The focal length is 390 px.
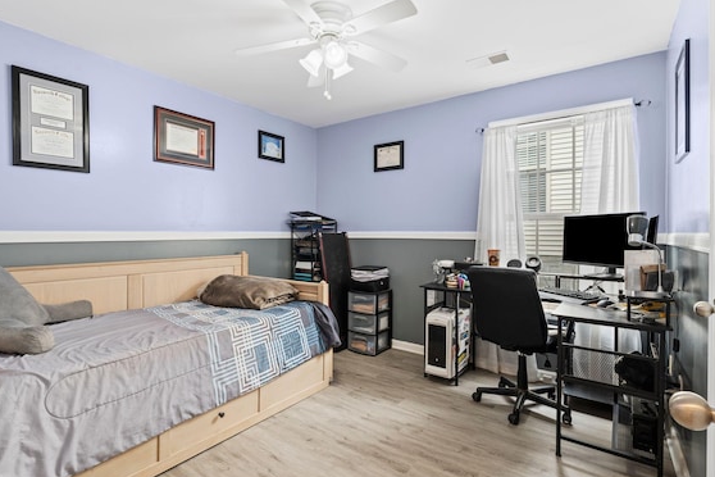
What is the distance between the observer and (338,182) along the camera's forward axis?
4.38 metres

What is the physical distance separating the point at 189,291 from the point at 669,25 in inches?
149

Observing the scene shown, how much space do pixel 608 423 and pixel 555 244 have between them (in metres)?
1.35

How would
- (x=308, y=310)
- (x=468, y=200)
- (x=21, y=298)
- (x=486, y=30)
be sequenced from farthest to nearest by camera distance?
1. (x=468, y=200)
2. (x=308, y=310)
3. (x=486, y=30)
4. (x=21, y=298)

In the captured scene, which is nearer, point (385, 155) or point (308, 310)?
point (308, 310)

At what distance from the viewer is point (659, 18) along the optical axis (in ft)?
7.70

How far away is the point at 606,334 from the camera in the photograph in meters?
2.98

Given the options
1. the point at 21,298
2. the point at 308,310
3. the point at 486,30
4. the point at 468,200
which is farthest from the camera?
the point at 468,200

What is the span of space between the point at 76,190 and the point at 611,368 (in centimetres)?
376

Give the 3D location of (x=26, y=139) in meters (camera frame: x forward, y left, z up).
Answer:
(2.30, 2.04, 0.61)

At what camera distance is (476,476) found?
192 centimetres

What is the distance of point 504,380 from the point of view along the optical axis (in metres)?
2.80

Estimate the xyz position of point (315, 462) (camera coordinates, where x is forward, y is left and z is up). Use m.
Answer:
(2.00, 0.22, -1.17)

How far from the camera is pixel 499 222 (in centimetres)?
332

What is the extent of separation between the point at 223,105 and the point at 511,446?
11.3 feet

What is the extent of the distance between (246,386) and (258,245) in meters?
1.84

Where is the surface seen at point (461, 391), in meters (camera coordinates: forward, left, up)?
(2.92, -0.78, -1.15)

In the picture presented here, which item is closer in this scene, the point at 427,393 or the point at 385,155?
the point at 427,393

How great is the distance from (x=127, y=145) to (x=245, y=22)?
1.32 m

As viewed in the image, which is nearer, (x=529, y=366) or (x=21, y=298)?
(x=21, y=298)

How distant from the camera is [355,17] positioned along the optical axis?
2072 mm

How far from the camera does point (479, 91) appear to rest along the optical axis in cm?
351

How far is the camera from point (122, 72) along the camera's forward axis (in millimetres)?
2772
